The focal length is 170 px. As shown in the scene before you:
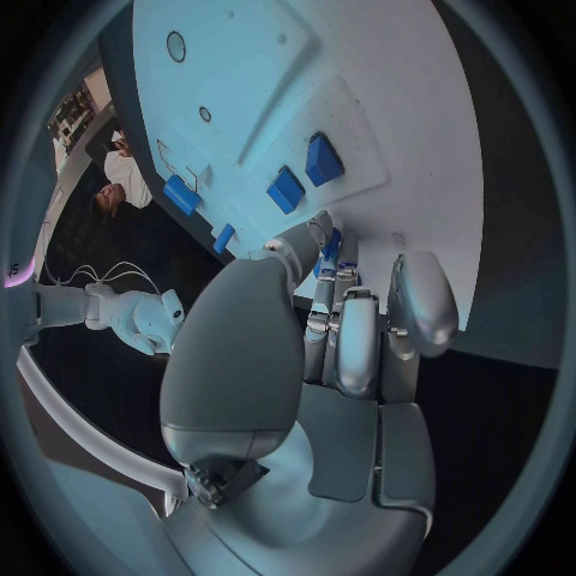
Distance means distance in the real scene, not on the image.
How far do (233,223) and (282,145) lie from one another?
16.9cm

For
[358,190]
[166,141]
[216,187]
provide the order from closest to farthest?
[358,190] < [166,141] < [216,187]

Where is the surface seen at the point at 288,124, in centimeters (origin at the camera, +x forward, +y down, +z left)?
(7.7, -7.7, 0.1)

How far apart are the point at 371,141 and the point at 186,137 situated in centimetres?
18.0

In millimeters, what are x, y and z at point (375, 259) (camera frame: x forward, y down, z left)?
(140, -22, -79)

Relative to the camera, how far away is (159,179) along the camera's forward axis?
27.3 cm

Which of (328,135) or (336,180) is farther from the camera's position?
(336,180)

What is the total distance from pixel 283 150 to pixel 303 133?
0.063 ft

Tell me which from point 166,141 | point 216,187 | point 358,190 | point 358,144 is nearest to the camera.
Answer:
point 358,144

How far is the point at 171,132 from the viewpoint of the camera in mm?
120

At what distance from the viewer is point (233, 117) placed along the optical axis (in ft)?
0.284

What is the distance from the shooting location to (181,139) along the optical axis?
0.128m

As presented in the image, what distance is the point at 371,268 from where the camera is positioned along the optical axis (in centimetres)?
15.1

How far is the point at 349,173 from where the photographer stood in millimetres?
83

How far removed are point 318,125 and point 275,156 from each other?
4.0 centimetres

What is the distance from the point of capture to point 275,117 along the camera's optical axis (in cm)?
8.2

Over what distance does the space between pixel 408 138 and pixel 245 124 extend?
10.0 centimetres

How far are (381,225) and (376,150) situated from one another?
1.95 inches

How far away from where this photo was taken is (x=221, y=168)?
0.489 ft

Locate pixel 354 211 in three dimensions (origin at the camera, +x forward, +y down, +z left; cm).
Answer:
(11.0, -4.6, -4.8)

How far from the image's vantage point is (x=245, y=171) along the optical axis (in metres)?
0.136

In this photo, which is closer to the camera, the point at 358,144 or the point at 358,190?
the point at 358,144
